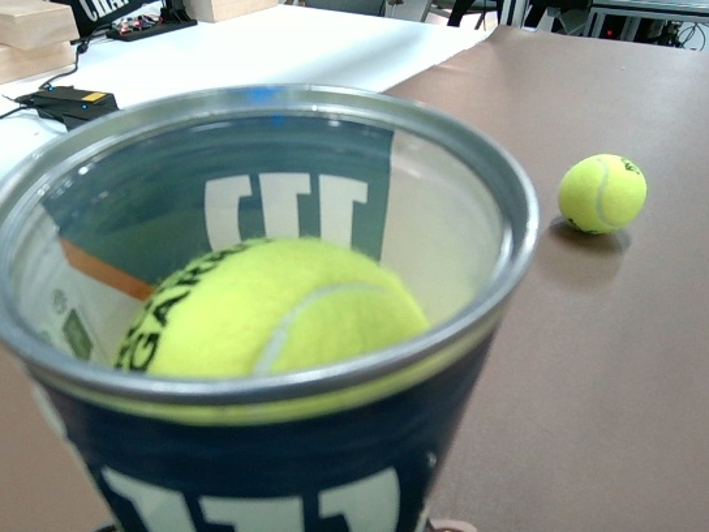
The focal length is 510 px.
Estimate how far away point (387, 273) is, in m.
0.12
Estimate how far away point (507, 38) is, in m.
1.02
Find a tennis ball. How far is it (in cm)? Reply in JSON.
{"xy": [258, 307], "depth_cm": 8.9}
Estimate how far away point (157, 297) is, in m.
0.10
